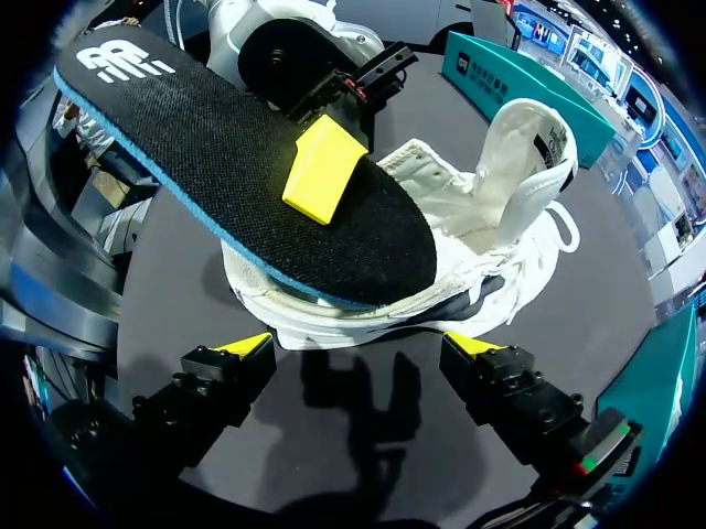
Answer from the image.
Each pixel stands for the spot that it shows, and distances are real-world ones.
(1) How far are the spot at pixel (438, 445) and the spot at pixel (317, 89) from each other?
Solution: 28.1 centimeters.
(2) Can you tell me whether the spot at pixel (438, 445) or the spot at pixel (515, 239) is closer to the camera?
Solution: The spot at pixel (515, 239).
(3) What distance separates the spot at pixel (328, 66) from the camera?
Solution: 11.7 centimeters.
(4) Tell me which of the spot at pixel (317, 89) and the spot at pixel (405, 83) sits nearer to the lens.
Solution: The spot at pixel (317, 89).
(5) What's the distance from my viewpoint to the spot at pixel (312, 349)?
Solution: 18.1 centimeters.
(6) What is the distance between the camera and the spot at pixel (446, 366)?
Solution: 11.1 centimeters.
(7) how far the spot at pixel (405, 83) from the spot at pixel (312, 349)
Solution: 54.1 centimeters.
